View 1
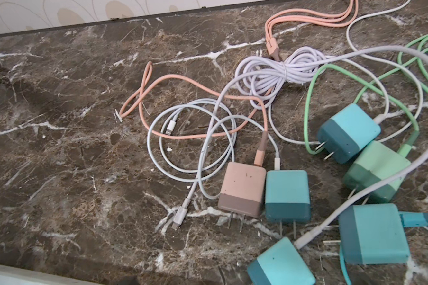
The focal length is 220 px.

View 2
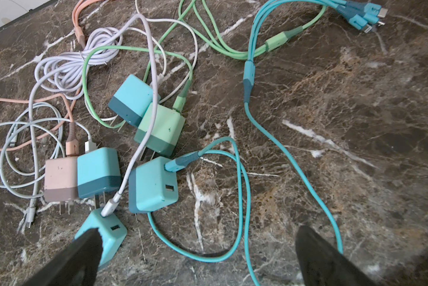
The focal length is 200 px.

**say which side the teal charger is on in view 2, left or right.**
left

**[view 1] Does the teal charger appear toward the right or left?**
right

